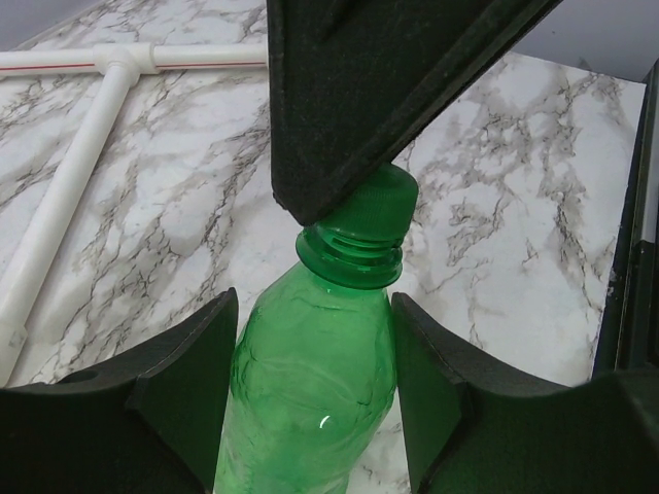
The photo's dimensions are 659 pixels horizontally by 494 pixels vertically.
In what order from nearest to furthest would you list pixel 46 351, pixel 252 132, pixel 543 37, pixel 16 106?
pixel 46 351
pixel 252 132
pixel 16 106
pixel 543 37

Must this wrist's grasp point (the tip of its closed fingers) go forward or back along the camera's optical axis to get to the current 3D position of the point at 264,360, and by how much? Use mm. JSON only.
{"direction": "back", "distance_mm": 26}

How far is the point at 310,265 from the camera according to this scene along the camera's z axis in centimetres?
11.4

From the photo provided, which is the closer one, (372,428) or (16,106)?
(372,428)

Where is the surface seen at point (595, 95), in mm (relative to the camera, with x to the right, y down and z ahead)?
(292, -175, 444)

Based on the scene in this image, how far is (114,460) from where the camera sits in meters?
0.063

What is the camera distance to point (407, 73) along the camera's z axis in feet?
0.220

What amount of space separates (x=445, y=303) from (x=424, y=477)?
0.220 m

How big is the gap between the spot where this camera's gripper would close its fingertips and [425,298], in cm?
17.5

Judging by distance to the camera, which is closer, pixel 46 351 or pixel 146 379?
pixel 146 379

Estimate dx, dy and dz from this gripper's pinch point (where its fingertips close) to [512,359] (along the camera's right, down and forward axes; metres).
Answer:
(0.131, 0.056, 0.128)

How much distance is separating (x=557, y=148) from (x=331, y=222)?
37.9cm

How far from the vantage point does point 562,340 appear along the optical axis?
0.285m

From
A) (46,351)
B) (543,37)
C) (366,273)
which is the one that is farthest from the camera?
(543,37)

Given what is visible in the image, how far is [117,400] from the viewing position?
2.49 inches

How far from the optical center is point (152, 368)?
0.266 feet

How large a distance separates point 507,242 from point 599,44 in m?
0.343

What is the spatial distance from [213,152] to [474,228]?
0.257 m

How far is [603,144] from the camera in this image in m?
0.399

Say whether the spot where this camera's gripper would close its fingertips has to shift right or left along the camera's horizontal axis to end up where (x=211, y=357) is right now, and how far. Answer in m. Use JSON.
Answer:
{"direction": "left", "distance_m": 0.026}

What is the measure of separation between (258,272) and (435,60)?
10.65 inches

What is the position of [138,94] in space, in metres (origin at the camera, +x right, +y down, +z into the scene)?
(-0.221, -0.180, 0.455)

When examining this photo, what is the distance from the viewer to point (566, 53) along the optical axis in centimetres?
51.0

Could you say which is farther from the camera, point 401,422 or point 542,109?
point 542,109

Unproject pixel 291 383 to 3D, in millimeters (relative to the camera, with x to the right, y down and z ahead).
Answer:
(-12, 39, 120)

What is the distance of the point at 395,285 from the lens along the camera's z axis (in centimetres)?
31.1

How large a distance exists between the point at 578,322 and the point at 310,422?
25.3 cm
